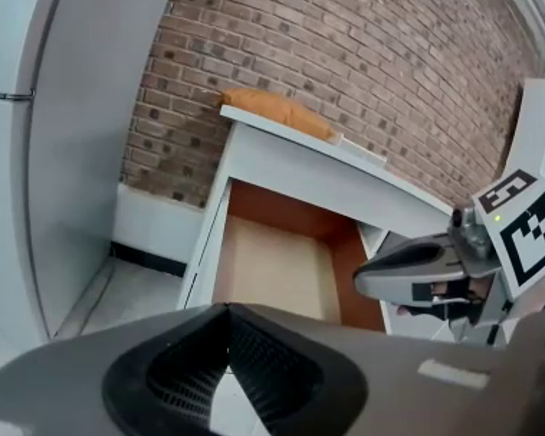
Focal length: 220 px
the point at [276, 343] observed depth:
72 millimetres
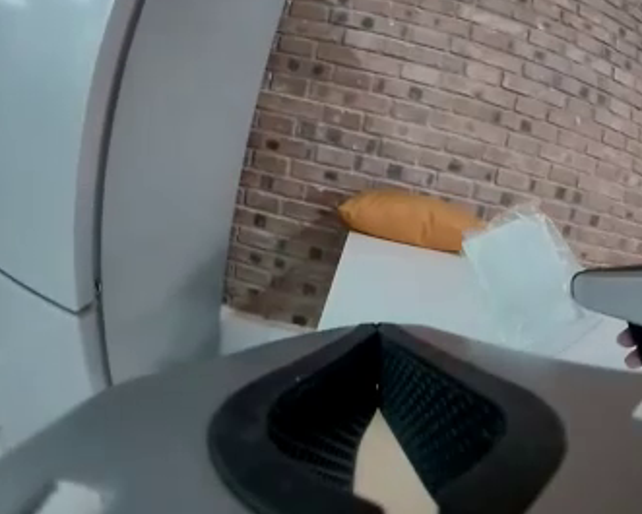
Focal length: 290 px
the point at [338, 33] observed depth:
683 millimetres
